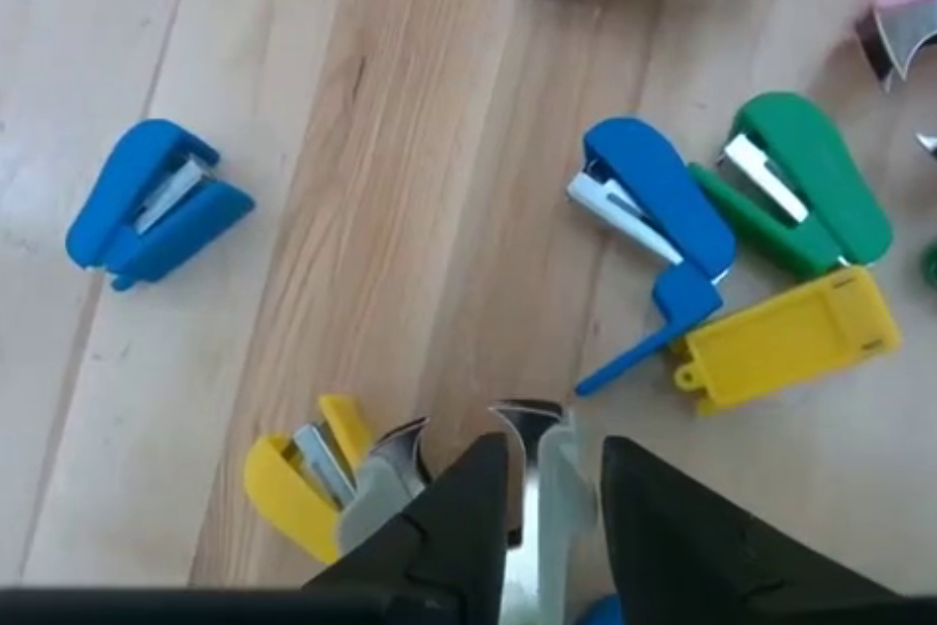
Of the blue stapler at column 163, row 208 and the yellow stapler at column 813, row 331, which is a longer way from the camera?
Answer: The blue stapler
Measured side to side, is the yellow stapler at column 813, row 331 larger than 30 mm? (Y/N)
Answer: N
